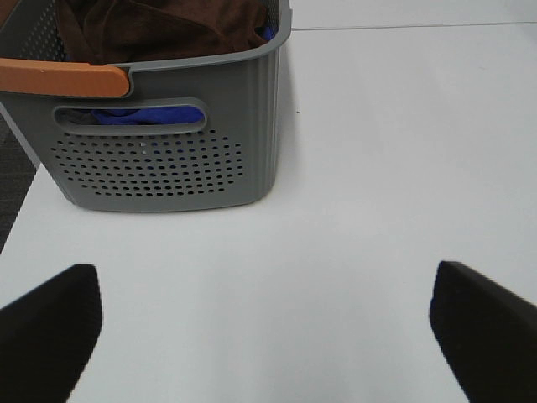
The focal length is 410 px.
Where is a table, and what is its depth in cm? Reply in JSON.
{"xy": [377, 168], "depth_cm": 48.7}
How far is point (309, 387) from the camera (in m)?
0.332
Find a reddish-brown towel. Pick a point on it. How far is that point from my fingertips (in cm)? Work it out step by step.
Where the fingertips would meet: pixel (266, 292), depth ≈ 12.1 cm
Reddish-brown towel: pixel (159, 26), depth ≈ 45.4 cm
Forward = object depth - fingertip depth = 45.4 - 12.1 = 33.3 cm
Right of the fingertips ≈ -11.7 cm
Down from the fingertips ≈ -20.2 cm
Distance = √(forward² + right² + down²) = √(33.3² + (-11.7)² + (-20.2)²) = 40.7 cm
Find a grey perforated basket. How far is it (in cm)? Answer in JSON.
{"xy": [159, 159], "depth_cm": 38.1}
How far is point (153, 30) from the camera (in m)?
0.455
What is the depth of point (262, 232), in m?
0.430
